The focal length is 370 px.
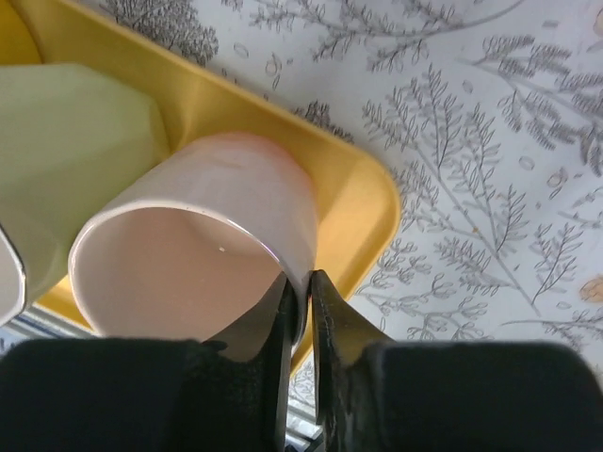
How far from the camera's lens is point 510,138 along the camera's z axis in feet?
0.560

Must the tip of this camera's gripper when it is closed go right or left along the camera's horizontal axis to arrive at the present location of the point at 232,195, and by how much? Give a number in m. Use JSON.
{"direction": "left", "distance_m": 0.024}

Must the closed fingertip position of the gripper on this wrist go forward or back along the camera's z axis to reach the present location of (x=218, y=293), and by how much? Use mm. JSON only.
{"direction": "forward", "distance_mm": 43}

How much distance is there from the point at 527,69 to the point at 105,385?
0.187 m

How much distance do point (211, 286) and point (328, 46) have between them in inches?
5.16

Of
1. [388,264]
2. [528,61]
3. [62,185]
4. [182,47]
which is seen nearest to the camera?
[62,185]

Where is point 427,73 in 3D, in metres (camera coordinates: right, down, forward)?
(0.055, -0.070, 0.164)

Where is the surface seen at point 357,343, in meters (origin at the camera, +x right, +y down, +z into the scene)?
(0.011, 0.023, 0.074)

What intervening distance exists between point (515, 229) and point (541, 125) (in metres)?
0.054

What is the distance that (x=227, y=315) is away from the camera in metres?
0.183

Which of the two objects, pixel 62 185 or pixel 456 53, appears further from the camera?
pixel 456 53

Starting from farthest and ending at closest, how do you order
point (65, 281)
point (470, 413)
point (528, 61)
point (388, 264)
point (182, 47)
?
point (65, 281), point (388, 264), point (182, 47), point (528, 61), point (470, 413)

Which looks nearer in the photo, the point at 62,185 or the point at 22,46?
the point at 62,185

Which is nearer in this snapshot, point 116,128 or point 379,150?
point 116,128

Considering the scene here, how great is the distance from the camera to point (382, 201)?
0.195 metres

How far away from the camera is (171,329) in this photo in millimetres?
167

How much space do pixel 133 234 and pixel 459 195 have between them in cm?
15.8

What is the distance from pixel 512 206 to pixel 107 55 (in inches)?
8.62

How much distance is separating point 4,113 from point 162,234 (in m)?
0.082

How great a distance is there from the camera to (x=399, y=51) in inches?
6.38

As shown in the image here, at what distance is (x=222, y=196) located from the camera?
124 millimetres

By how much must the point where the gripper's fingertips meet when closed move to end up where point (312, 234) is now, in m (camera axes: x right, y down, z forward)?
(0.004, -0.017, 0.008)

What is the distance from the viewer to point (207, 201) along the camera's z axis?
11.8 cm

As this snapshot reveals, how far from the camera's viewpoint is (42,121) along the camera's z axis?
126 millimetres

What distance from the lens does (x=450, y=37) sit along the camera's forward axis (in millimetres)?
156

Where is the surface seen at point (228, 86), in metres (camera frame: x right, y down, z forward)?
(-0.037, -0.071, 0.180)

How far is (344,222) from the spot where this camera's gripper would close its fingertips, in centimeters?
6.5
